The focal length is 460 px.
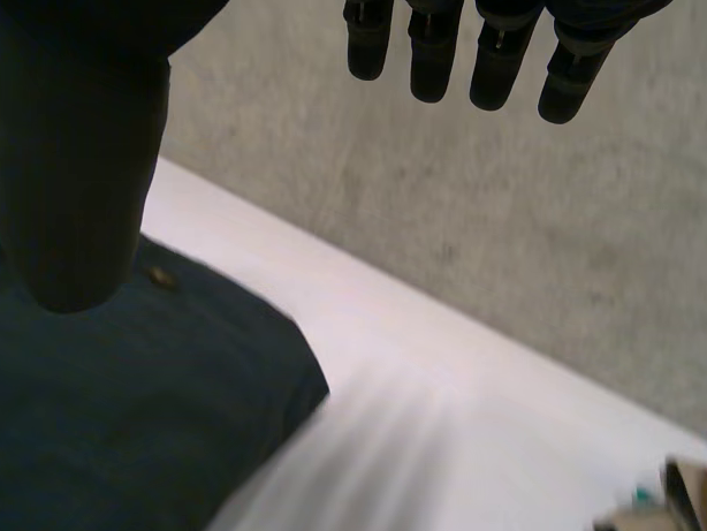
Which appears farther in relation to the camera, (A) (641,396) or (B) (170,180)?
(B) (170,180)

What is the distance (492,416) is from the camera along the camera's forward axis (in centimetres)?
43.6

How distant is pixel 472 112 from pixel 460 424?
416 millimetres

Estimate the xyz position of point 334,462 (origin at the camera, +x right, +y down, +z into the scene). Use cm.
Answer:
(-1.3, 13.3, 30.8)

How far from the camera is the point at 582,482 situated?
392mm

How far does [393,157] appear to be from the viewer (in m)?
0.674

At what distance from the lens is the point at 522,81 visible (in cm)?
58.6

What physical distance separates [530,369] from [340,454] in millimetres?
354

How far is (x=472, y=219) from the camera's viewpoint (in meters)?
0.646

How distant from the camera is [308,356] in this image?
1.299 feet

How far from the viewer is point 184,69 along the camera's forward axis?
787 millimetres

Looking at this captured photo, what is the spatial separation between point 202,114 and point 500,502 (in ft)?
2.420

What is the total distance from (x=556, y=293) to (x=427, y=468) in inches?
14.90

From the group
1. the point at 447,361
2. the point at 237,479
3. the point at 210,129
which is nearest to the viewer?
the point at 237,479

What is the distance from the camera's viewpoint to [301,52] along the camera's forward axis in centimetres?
69.7

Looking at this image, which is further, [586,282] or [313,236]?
[313,236]

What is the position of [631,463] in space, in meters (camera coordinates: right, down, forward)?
(0.279, 0.199, 0.456)
